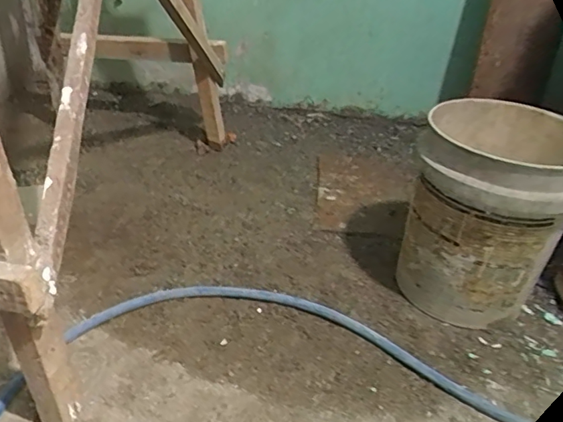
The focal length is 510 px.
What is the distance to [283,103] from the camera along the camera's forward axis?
176.8cm

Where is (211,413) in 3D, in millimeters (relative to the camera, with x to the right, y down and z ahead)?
(-112, 321, 806)

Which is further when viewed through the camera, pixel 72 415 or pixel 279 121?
pixel 279 121

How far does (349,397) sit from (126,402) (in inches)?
14.54

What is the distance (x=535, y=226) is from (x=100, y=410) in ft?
2.547

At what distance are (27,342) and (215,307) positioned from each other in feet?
1.312

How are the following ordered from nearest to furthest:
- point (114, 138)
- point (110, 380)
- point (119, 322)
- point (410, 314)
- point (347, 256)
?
1. point (110, 380)
2. point (119, 322)
3. point (410, 314)
4. point (347, 256)
5. point (114, 138)

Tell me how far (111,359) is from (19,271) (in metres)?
0.336

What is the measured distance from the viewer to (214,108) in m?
1.463

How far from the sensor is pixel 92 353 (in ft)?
2.893

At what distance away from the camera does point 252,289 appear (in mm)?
1027

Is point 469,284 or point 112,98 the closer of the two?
point 469,284

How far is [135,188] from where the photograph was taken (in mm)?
1324

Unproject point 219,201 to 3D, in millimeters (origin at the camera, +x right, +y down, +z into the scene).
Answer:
(-161, -24, 1325)

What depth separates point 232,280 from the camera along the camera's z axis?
42.48 inches

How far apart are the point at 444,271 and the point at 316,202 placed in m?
0.444

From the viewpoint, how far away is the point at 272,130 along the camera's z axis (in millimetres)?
1633

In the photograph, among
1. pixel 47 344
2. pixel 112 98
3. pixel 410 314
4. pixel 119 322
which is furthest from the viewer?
pixel 112 98

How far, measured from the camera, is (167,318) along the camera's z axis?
96.1cm

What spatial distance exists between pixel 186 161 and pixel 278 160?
0.868ft

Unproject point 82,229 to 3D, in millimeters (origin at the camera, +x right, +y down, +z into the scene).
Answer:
(-461, 42, 1160)

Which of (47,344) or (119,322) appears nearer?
(47,344)

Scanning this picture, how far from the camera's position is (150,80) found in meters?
1.753
